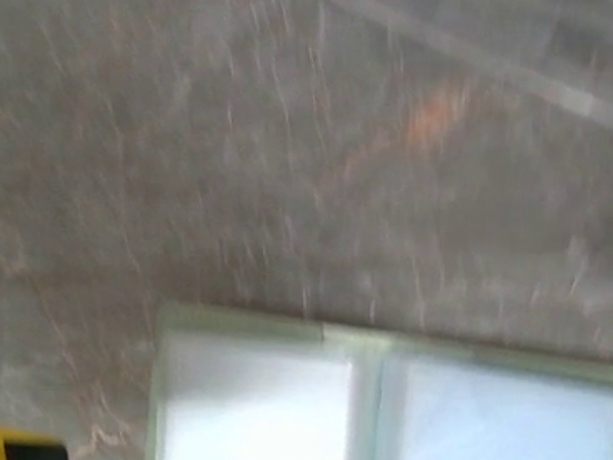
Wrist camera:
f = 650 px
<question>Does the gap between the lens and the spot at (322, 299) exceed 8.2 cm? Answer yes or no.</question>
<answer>Yes.</answer>
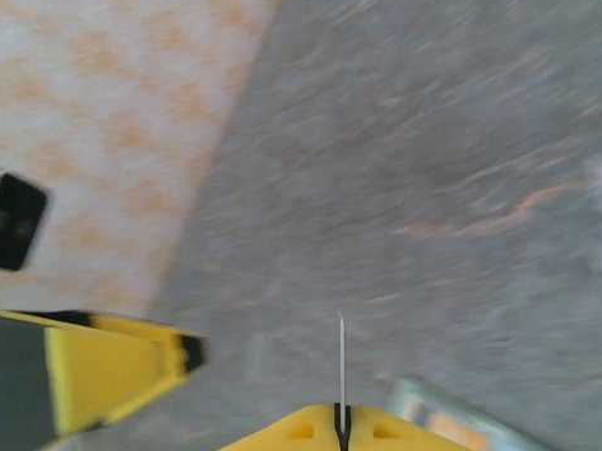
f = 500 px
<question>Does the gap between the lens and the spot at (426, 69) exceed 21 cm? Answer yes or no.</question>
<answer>Yes.</answer>
